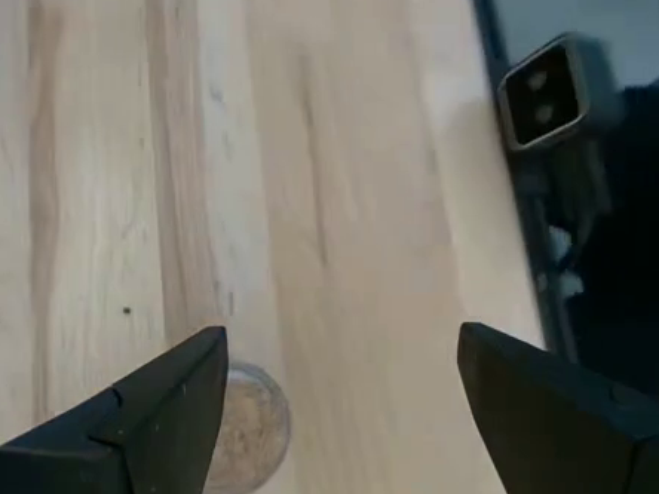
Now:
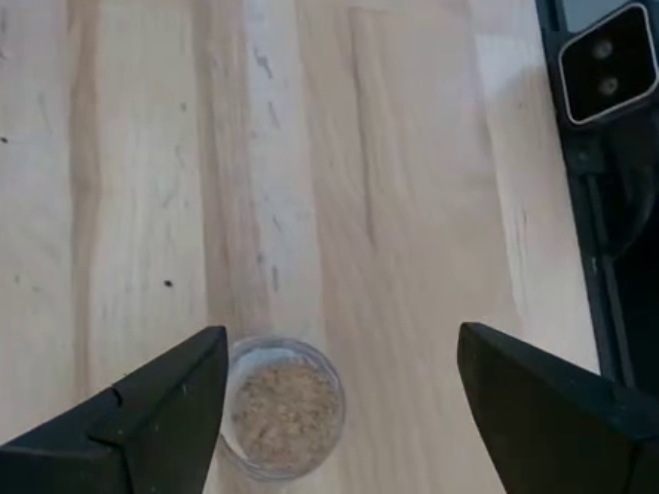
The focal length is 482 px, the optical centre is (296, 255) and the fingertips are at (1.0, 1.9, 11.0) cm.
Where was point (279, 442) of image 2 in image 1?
[225, 460]
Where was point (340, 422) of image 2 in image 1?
[285, 439]
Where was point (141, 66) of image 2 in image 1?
[100, 105]
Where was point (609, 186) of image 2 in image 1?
[551, 205]
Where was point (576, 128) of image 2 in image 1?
[521, 152]
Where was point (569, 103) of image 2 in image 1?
[513, 128]
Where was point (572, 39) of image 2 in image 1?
[510, 70]
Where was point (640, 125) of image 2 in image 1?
[577, 149]
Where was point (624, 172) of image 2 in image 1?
[564, 193]
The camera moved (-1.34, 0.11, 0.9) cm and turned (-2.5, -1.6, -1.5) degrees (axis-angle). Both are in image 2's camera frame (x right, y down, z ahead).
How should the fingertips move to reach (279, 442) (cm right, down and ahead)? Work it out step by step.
In image 1: (225, 460)
Lens distortion: small
Corrected for the turn = (225, 460) rotated by (2.5, 1.6, 1.5) degrees = (235, 433)
Disparity in x = 235 − 279 = -44 px
Pixels from centre = 235 − 296 = -61 px
Depth = (focal length × move right − pixels from centre × move ahead) / disparity = (482 × (-1.34) − (-61) × 0.9) / (-44) = (-645.88 − (-54.9)) / (-44) = -590.98 / (-44) = 13.4 cm
Right of the camera = (x − centre x) × depth / focal length = (279 − 296) × 13.4 / 482 = -0.5 cm
Down from the camera = (y − centre y) × depth / focal length = (442 − 255) × 13.4 / 482 = 5.2 cm
Offset = (right, down, depth) − fingertips = (-0.5, 5.2, 13.4) − (1.0, 1.9, 11.0) = (-1.5, 3.3, 2.4) cm
Between the fingers? no
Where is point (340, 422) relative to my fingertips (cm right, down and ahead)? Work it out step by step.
In image 1: (285, 439)
Lens distortion: small
Corrected for the turn = (285, 439) rotated by (2.5, 1.6, 1.5) degrees = (294, 415)
Disparity in x = 294 − 340 = -46 px
Pixels from centre = 294 − 296 = -2 px
Depth = (focal length × move right − pixels from centre × move ahead) / disparity = (482 × (-1.34) − (-2) × 0.9) / (-46) = (-645.88 − (-1.8)) / (-46) = -644.08 / (-46) = 14.0 cm
Right of the camera = (x − centre x) × depth / focal length = (340 − 296) × 14.0 / 482 = 1.3 cm
Down from the camera = (y − centre y) × depth / focal length = (422 − 255) × 14.0 / 482 = 4.9 cm
Offset = (right, down, depth) − fingertips = (1.3, 4.9, 14.0) − (1.0, 1.9, 11.0) = (0.3, 3.0, 3.0) cm
Between the fingers? no
